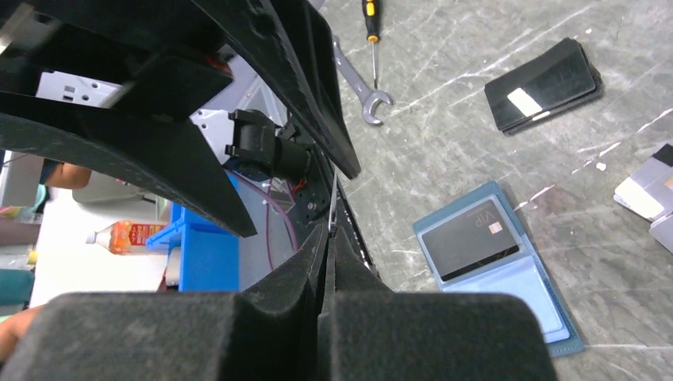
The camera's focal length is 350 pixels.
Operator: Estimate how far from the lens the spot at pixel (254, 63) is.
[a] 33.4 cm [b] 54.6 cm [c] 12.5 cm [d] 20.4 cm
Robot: c
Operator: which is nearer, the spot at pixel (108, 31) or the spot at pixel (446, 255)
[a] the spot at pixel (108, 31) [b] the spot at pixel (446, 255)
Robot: a
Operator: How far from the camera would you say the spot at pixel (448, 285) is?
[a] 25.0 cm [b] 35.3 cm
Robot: b
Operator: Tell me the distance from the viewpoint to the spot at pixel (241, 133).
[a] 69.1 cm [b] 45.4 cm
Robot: b
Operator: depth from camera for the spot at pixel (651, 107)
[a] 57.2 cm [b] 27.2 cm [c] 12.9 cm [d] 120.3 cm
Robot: b
